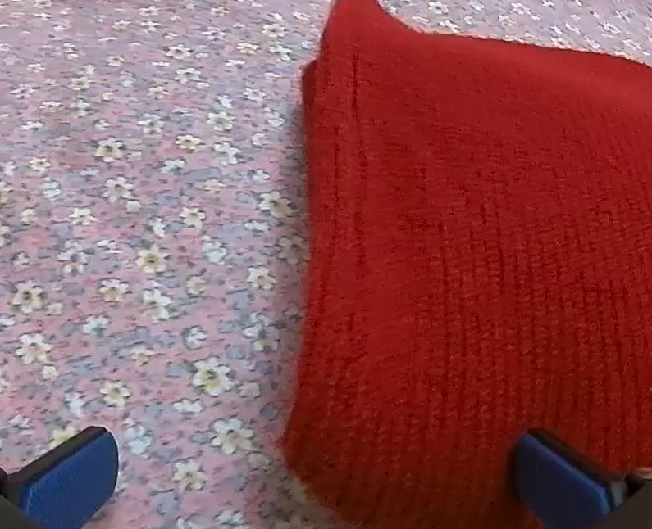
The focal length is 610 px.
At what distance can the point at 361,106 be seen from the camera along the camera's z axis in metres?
0.200

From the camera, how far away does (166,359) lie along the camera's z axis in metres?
0.181

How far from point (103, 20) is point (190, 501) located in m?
0.241

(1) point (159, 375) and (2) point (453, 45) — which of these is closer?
(1) point (159, 375)

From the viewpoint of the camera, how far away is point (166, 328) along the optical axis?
0.187 metres

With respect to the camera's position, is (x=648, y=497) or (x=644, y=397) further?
(x=644, y=397)

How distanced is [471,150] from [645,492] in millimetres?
129

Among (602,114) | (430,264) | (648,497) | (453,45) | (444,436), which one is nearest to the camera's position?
(648,497)

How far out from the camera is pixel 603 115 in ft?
0.669

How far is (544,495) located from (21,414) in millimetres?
146

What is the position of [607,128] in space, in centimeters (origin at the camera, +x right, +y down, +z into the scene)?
(10.0, -4.9, 20.0)

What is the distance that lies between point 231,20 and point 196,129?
83mm

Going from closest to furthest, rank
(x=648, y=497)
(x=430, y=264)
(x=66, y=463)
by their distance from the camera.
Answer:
(x=648, y=497) → (x=66, y=463) → (x=430, y=264)

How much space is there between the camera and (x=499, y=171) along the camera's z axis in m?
0.186

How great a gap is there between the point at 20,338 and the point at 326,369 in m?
0.105

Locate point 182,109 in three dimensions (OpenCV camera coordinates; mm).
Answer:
(-58, -64, 241)

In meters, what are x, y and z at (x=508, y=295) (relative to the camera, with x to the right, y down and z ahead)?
(0.050, 0.008, 0.161)

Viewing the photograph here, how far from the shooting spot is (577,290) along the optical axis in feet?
0.532

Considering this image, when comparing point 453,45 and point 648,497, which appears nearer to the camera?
point 648,497

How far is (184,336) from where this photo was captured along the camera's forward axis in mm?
186

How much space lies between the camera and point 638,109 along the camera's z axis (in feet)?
0.689

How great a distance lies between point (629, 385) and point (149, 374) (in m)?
0.138

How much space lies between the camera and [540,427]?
0.139 m
